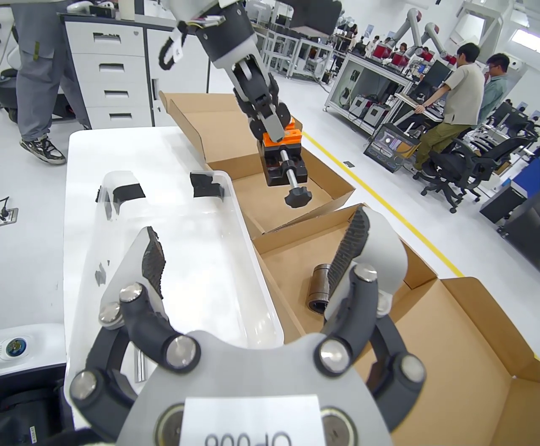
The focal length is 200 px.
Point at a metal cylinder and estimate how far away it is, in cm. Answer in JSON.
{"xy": [317, 297], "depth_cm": 31.2}
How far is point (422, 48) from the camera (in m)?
2.564
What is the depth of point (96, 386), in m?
0.060
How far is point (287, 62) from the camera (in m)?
4.273
